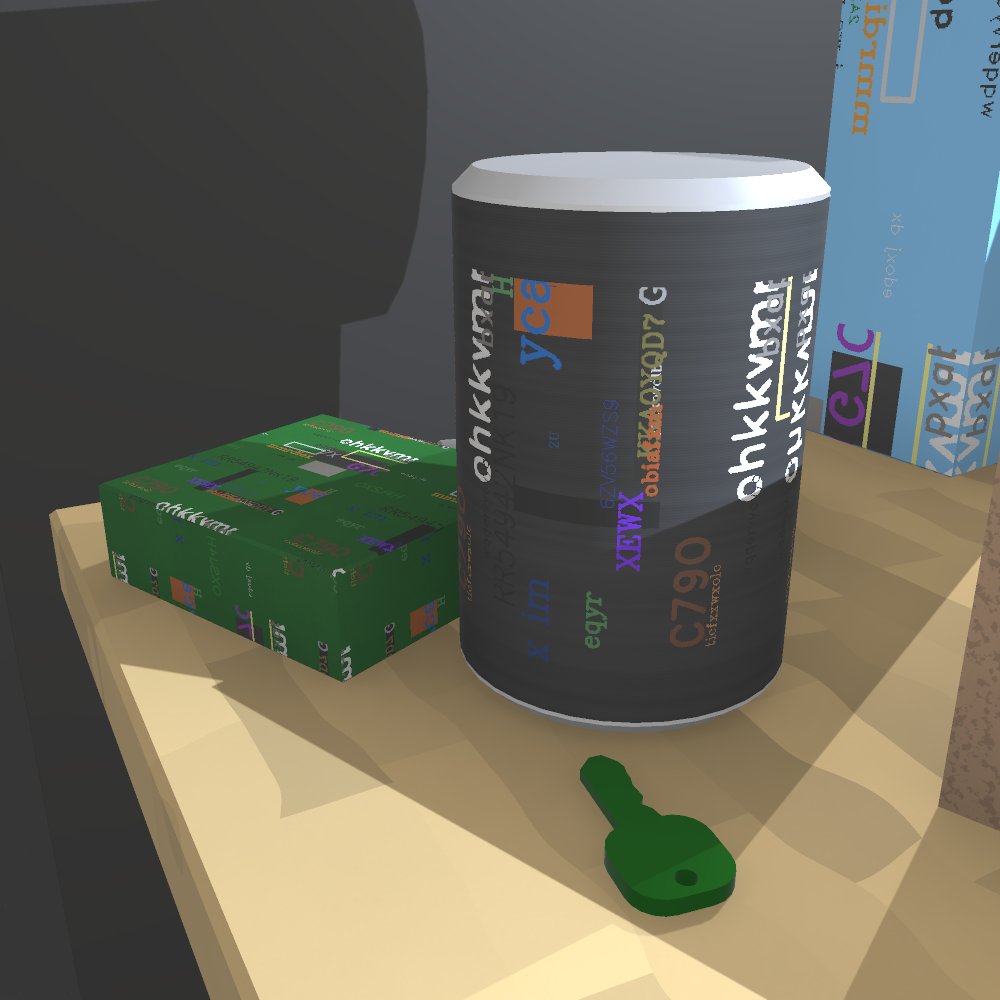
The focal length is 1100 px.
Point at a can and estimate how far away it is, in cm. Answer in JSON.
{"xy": [631, 426], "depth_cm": 19.8}
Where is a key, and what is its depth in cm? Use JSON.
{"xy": [656, 848], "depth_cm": 18.7}
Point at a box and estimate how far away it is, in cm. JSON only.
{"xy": [298, 539], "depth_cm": 25.1}
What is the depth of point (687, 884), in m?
0.18
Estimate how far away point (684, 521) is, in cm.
20.5
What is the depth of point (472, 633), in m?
0.24
